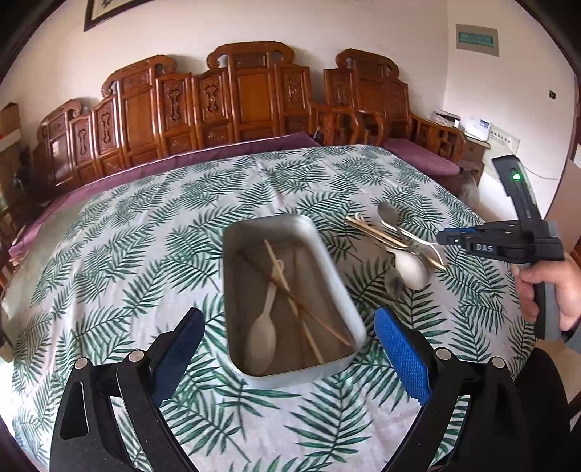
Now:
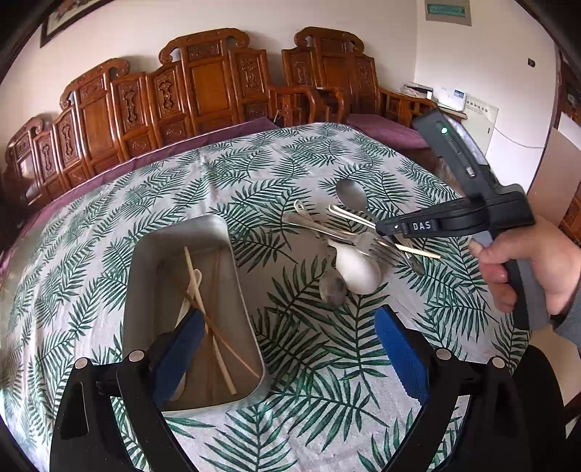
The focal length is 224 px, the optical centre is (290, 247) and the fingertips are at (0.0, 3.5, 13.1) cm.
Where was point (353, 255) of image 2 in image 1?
[408, 260]
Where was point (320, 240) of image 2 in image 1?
[378, 246]
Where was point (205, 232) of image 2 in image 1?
[289, 228]
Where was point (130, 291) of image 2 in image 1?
[225, 270]
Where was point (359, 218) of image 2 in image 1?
[407, 232]
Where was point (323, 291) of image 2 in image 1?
[387, 285]
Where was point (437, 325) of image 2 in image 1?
[467, 318]
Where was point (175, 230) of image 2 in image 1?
[261, 223]
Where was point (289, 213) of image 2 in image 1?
[351, 222]
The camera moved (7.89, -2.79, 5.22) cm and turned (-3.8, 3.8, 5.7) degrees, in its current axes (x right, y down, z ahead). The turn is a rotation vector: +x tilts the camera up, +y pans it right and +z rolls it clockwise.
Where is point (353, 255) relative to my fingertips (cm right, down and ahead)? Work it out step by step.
Match in image 1: (408, 260)
Lens distortion: too large to triangulate
Depth by eye ≈ 24.6 cm
Right of the camera ≈ 7.1 cm
Down from the camera ≈ 1.0 cm
Offset = (right, down, depth) − fingertips = (7.1, 1.0, 24.6) − (0.0, 3.5, 13.1) = (7.1, -2.5, 11.5) cm
Between the fingers? no
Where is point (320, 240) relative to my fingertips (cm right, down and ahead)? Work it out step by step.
Match in image 1: (378, 246)
Lens distortion: too large to triangulate
Depth by eye ≈ 30.1 cm
Right of the camera = (x − centre x) × depth ÷ focal length = (320 − 290) × 30.1 ÷ 224 = 4.0 cm
Down from the camera = (y − centre y) × depth ÷ focal length = (240 − 247) × 30.1 ÷ 224 = -0.9 cm
Offset = (right, down, depth) − fingertips = (4.0, -0.9, 30.1) − (0.0, 3.5, 13.1) = (4.0, -4.4, 17.0) cm
Between the fingers? no
